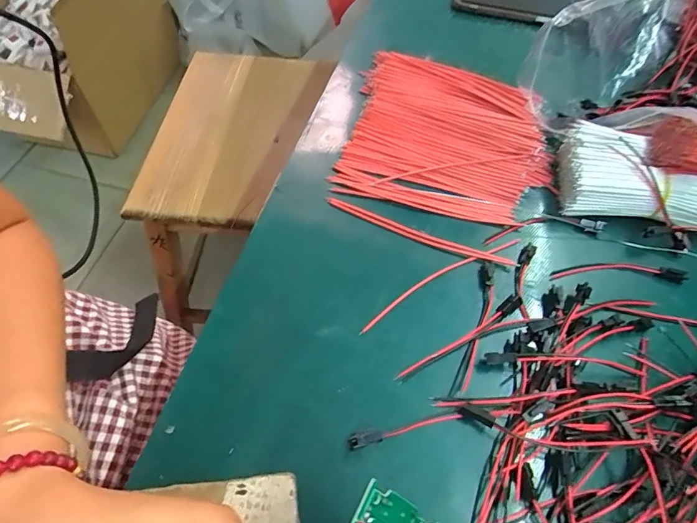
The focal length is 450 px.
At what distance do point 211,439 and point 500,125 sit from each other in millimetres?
322

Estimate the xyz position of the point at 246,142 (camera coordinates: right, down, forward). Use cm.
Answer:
(-15.5, -18.1, 69.3)

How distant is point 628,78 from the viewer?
418 mm

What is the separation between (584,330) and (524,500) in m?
0.110

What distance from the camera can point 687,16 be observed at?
0.424 meters

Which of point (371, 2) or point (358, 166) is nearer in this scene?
point (358, 166)

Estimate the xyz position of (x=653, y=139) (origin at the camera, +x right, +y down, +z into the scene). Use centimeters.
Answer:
(22.7, -9.1, 33.9)

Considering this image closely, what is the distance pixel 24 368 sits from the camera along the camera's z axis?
0.750 ft

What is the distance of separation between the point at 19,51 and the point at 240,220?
99.0 cm

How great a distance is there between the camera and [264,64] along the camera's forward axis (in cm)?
77.5

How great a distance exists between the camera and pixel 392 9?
3.406 ft

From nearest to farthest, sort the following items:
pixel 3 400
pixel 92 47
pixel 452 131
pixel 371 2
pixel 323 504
pixel 3 400, pixel 323 504, pixel 452 131, pixel 371 2, pixel 92 47

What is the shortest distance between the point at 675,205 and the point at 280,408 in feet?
1.030

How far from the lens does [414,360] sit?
28.5 cm

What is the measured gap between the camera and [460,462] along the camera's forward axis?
0.848 ft

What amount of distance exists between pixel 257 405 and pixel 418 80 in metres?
0.305

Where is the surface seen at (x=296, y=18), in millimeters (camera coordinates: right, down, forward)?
(-160, -750, 1403)

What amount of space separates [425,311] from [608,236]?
159mm

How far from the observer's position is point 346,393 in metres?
0.273

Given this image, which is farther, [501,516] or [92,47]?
[92,47]

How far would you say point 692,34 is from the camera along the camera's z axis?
418 millimetres

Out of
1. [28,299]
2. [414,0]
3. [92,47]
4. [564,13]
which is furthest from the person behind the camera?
[92,47]
